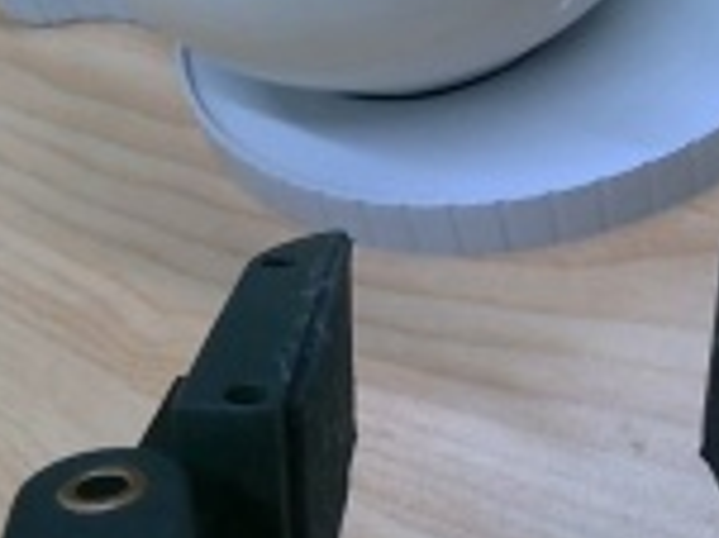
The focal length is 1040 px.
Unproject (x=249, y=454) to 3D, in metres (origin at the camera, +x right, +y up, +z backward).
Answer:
(-0.008, -0.013, -0.076)

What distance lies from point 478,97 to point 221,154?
6.3 cm

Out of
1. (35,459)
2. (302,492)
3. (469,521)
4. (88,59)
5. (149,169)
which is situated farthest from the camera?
(88,59)

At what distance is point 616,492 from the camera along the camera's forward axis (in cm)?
17.5

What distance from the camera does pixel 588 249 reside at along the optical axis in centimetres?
21.0

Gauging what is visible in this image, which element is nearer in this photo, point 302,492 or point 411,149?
point 302,492

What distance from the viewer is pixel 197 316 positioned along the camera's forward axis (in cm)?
22.8

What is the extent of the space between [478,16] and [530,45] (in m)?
0.023

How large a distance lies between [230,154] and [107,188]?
4.2cm

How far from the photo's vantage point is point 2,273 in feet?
0.836

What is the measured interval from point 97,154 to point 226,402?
0.208 m

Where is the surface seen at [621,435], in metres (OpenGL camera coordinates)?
(0.047, -0.030, -0.182)

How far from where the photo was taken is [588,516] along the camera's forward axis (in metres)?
0.174

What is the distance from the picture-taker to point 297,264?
0.326 feet

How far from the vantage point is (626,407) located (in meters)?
0.185

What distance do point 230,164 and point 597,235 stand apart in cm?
8.6

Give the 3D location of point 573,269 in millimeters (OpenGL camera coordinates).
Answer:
(44, 0, -208)

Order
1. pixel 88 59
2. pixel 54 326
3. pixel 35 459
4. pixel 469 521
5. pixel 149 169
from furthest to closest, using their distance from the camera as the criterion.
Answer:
pixel 88 59 → pixel 149 169 → pixel 54 326 → pixel 35 459 → pixel 469 521

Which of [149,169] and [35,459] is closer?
[35,459]

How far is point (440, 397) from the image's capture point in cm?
19.7

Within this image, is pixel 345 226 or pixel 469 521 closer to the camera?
pixel 469 521

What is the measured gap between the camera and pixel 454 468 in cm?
18.7

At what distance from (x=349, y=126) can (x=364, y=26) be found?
0.153 ft
